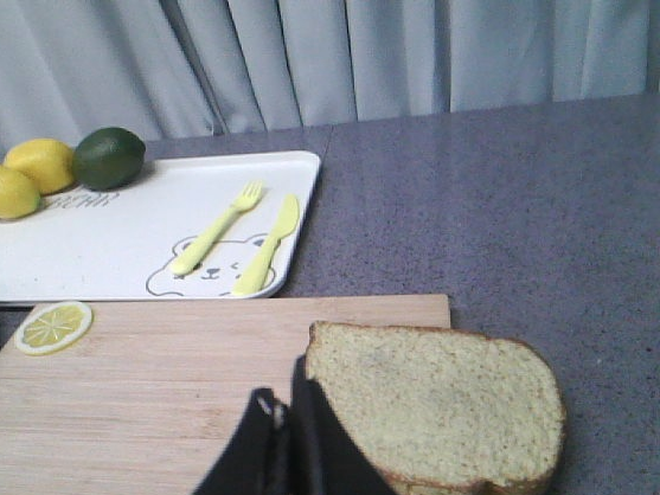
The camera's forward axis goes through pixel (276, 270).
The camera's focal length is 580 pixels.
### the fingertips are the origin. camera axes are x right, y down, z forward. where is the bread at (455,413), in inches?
(3.6, 1.7, 7.6)

